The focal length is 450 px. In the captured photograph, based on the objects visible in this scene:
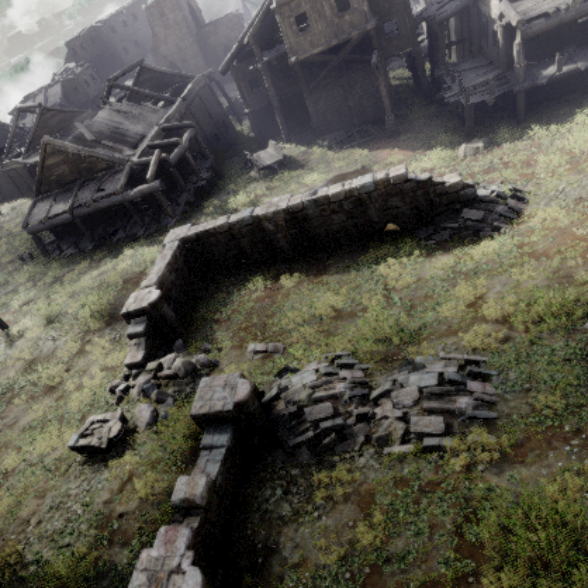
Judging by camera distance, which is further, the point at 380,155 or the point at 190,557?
the point at 380,155

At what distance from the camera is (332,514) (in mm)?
9632

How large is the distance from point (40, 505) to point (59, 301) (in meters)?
12.8

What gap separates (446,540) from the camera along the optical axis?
8166 mm

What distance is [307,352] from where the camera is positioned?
13639mm

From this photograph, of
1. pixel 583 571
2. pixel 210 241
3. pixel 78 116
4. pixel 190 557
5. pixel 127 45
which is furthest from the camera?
pixel 127 45

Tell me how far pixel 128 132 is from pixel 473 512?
3065cm

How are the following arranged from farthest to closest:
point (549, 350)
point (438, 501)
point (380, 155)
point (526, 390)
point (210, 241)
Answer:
1. point (380, 155)
2. point (210, 241)
3. point (549, 350)
4. point (526, 390)
5. point (438, 501)

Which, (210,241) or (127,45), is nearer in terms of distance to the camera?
(210,241)

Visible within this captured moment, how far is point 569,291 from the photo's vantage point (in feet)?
40.5

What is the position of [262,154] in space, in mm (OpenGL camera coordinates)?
(-2243, 9379, -31256)

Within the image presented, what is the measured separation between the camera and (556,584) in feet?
22.7

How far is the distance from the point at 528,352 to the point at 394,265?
22.3 feet

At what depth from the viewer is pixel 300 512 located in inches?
396

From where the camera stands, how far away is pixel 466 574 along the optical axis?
7567 millimetres

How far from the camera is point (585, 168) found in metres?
18.0

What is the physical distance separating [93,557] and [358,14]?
28472 millimetres

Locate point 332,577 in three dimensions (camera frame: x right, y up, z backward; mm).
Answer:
(734, -5475, -8347)

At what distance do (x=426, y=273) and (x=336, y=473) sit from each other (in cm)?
843

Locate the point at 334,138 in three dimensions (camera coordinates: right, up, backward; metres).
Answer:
(2.56, 10.21, -31.00)

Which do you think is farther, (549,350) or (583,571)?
(549,350)

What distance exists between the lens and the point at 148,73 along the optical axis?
38.5m

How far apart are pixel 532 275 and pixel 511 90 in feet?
51.4
